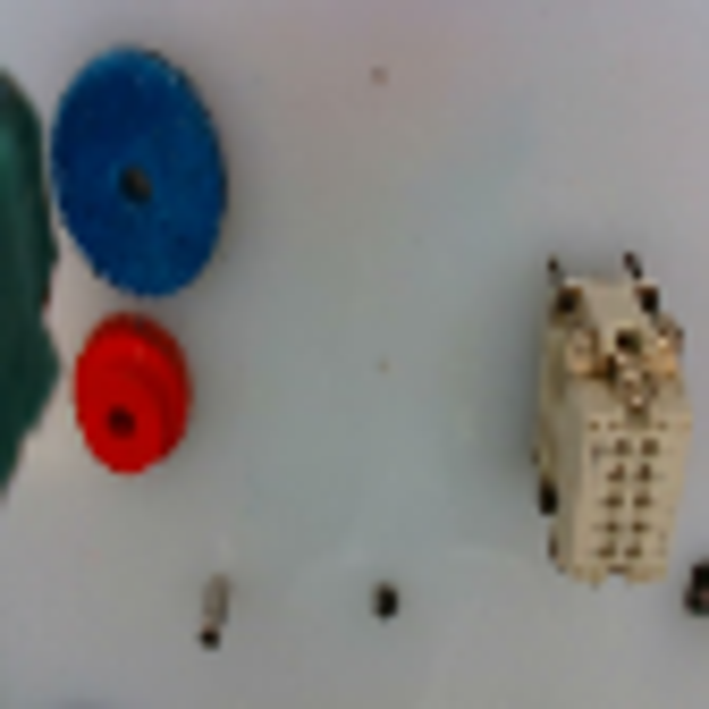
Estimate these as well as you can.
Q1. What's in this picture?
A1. A blurry view of a pale surface with a blue disc, a red round part, a cream connector-like block, a few small dark bits and something dark green at the left edge.

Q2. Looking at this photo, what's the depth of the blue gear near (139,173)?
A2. 28.1 cm.

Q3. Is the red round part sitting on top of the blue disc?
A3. No, they're apart.

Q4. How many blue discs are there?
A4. Just one.

